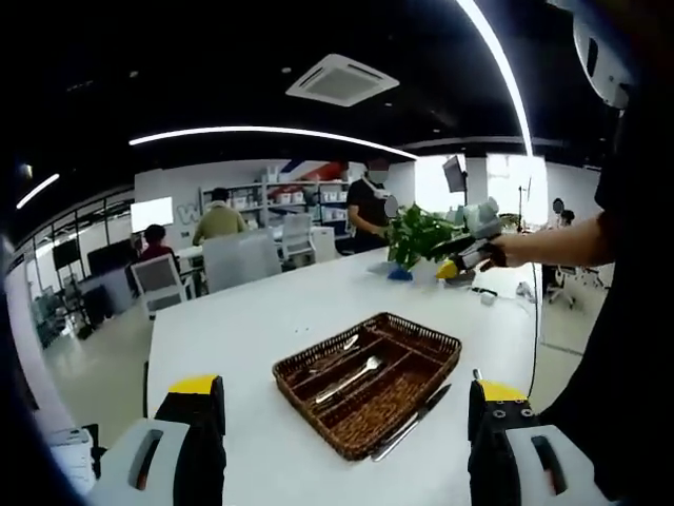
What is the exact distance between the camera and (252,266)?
1.191m

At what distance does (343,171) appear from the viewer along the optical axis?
6.102 m

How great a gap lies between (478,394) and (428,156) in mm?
6475

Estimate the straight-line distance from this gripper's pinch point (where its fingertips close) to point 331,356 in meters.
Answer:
0.411

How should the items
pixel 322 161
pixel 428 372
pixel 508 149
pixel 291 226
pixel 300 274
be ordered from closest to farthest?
pixel 428 372, pixel 300 274, pixel 291 226, pixel 508 149, pixel 322 161

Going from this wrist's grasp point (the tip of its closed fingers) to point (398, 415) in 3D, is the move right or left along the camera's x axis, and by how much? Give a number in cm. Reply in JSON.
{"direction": "right", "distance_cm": 7.6}

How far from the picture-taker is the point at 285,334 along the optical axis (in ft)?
2.034

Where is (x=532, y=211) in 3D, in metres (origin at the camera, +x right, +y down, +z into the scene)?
(4.021, -1.418, 3.566)

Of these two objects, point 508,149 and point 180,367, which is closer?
point 180,367

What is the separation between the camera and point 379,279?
1034 mm

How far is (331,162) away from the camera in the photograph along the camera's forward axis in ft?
19.050

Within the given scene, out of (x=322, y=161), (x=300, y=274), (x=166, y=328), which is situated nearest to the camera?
(x=166, y=328)

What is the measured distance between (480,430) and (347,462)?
299 millimetres

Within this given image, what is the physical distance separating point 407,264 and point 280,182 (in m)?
5.010

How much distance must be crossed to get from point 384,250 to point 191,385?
1.607 metres

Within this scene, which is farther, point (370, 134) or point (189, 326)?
point (370, 134)

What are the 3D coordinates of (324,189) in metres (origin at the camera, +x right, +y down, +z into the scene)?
(-0.707, -2.347, 5.730)

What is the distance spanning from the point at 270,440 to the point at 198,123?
4.136 metres

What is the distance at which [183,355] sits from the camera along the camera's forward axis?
1.583ft

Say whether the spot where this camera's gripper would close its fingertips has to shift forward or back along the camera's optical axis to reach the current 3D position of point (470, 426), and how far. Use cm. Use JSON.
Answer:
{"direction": "back", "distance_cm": 4.8}

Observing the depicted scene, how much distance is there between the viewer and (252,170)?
184.18 inches

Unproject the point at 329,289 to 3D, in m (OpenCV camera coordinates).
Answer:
(-0.093, 0.060, 0.951)

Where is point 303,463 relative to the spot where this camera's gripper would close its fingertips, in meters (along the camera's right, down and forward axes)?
(-0.070, 0.239, 0.123)

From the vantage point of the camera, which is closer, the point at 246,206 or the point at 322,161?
the point at 246,206

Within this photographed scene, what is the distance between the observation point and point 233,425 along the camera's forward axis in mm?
302

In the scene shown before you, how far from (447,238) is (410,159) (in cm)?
602.4

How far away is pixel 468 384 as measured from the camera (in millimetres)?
383
